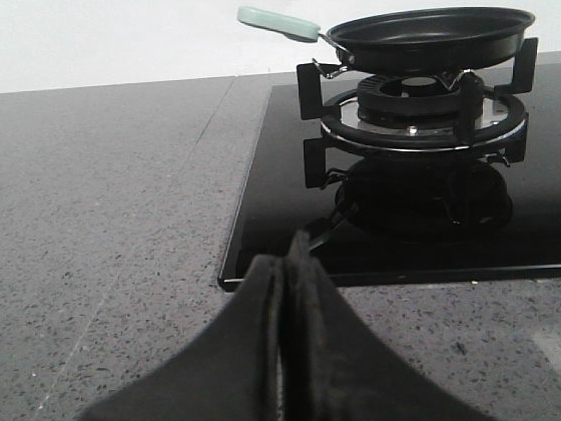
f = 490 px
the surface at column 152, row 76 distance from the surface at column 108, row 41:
8 centimeters
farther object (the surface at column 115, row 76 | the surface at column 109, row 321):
The surface at column 115, row 76
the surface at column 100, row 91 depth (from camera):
70 centimeters
